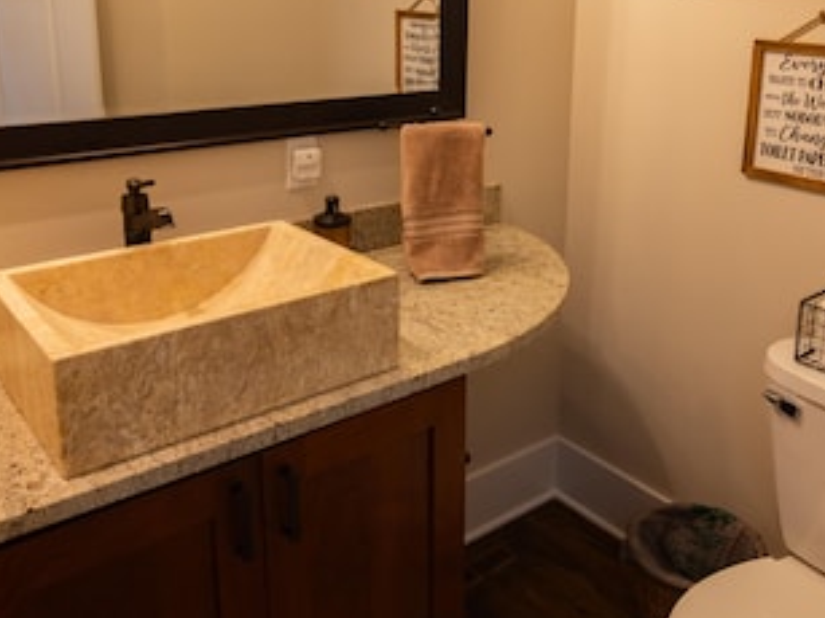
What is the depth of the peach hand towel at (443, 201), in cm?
158.9
